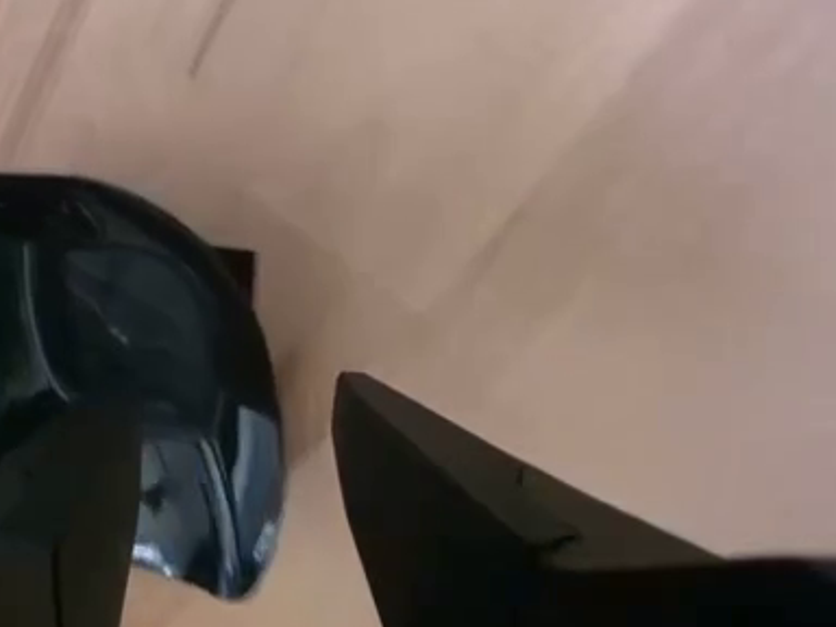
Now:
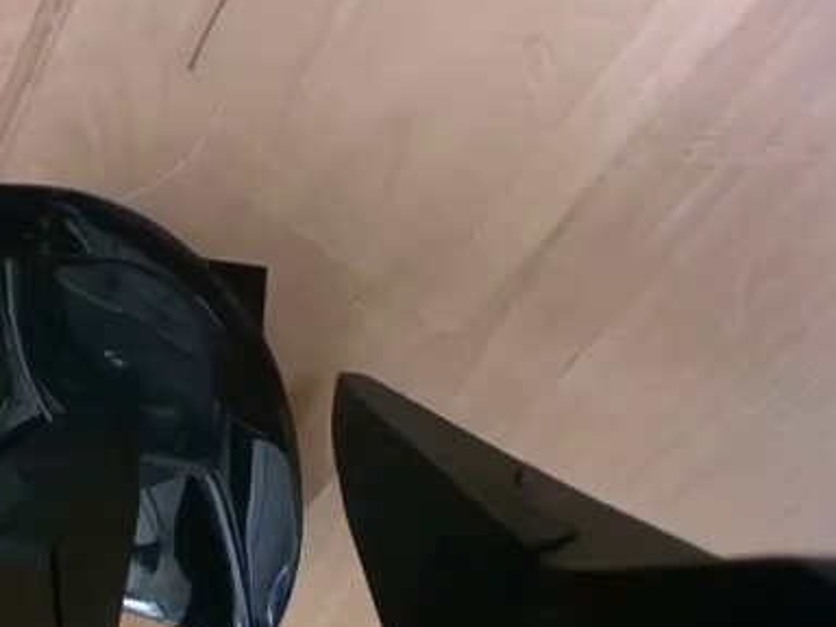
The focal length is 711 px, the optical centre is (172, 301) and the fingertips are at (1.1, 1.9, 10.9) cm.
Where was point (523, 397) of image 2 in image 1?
[484, 368]
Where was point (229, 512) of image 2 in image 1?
[221, 472]
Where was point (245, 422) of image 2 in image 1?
[232, 393]
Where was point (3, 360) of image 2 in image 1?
[20, 335]
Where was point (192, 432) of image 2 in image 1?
[186, 400]
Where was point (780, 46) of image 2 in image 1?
[714, 49]
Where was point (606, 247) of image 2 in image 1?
[558, 232]
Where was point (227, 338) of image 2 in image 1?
[221, 316]
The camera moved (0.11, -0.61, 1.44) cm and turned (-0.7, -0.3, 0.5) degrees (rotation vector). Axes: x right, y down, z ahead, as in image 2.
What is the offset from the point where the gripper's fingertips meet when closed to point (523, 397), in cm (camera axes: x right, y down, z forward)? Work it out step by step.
In image 1: (484, 368)
Lens distortion: small
Corrected for the turn = (484, 368) rotated by (0.7, 0.3, -0.5) degrees = (489, 357)
Parallax in y = 357 - 397 = -40 px
Pixels from centre = 357 - 301 = 56 px
Depth = (focal length * move down - pixels from centre * move ahead) / parallax = (711 * (-0.61) - 56 * 1.44) / (-40) = (-433.71 - 80.64) / (-40) = -514.35 / (-40) = 12.9 cm
Right of the camera = (x - centre x) * depth / focal length = (523 - 172) * 12.9 / 711 = 6.4 cm
Down from the camera = (y - centre y) * depth / focal length = (397 - 301) * 12.9 / 711 = 1.7 cm
From the fingertips = (right, down, depth) - fingertips = (6.4, 1.7, 12.9) - (1.1, 1.9, 10.9) = (5.3, -0.2, 2.0) cm
Between the fingers? no
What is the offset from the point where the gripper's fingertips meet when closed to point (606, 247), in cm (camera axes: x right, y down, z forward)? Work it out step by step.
In image 1: (558, 232)
Lens distortion: small
Corrected for the turn = (558, 232) rotated by (0.7, 0.3, -0.5) degrees = (563, 220)
Parallax in x = 563 - 606 = -43 px
Pixels from centre = 563 - 172 = 391 px
Depth = (focal length * move right - pixels from centre * move ahead) / parallax = (711 * 0.11 - 391 * 1.44) / (-43) = (78.21 - 563.04) / (-43) = -484.83 / (-43) = 11.3 cm
Right of the camera = (x - centre x) * depth / focal length = (606 - 172) * 11.3 / 711 = 6.9 cm
Down from the camera = (y - centre y) * depth / focal length = (247 - 301) * 11.3 / 711 = -0.9 cm
From the fingertips = (right, down, depth) - fingertips = (6.9, -0.9, 11.3) - (1.1, 1.9, 10.9) = (5.8, -2.8, 0.4) cm
Between the fingers? no
